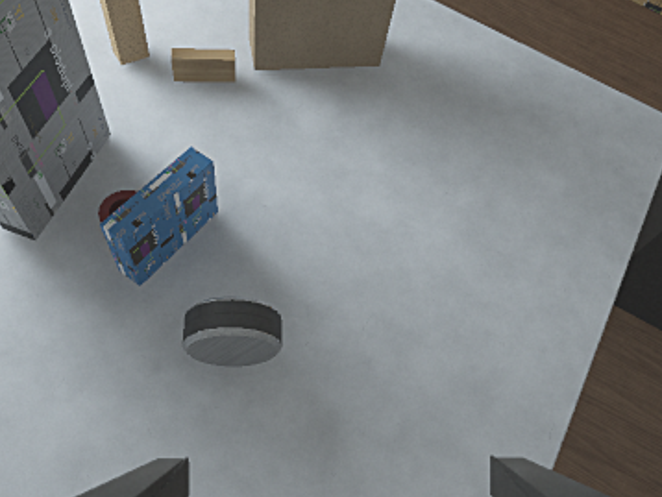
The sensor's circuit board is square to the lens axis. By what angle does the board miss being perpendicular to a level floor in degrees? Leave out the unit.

59

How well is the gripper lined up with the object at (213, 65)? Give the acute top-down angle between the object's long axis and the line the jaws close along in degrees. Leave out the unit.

6

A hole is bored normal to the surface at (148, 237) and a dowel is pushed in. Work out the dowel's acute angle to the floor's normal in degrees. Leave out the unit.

90

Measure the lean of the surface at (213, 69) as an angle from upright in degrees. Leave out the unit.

2

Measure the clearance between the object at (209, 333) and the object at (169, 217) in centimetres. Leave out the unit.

7.2

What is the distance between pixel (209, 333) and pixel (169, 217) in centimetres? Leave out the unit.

13.0

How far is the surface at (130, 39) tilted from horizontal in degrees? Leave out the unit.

90

